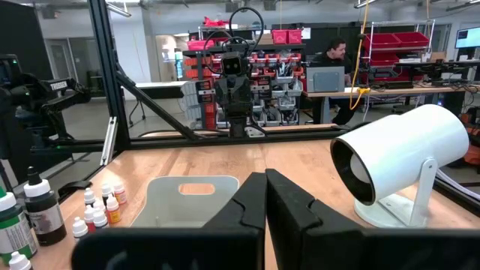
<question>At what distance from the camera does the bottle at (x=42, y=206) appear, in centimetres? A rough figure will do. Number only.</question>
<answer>34</answer>
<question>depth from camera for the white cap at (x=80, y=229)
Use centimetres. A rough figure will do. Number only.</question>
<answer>34</answer>
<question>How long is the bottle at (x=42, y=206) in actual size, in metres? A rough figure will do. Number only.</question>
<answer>0.12</answer>
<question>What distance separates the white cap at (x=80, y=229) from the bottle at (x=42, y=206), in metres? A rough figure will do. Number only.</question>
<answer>0.06</answer>
